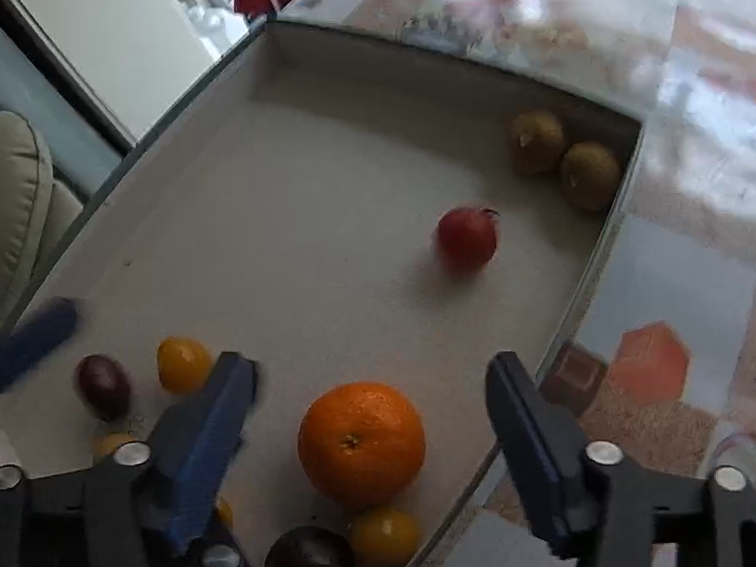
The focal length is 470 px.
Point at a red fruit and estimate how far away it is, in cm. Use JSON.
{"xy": [466, 237], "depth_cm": 16.2}
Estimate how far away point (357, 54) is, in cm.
22.4
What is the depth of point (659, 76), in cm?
20.2
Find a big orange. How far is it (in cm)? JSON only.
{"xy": [361, 444], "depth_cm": 12.1}
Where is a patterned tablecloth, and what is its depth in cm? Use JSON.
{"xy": [720, 69], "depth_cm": 19.4}
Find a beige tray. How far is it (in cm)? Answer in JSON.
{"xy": [303, 183], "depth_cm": 21.7}
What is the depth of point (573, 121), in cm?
17.1
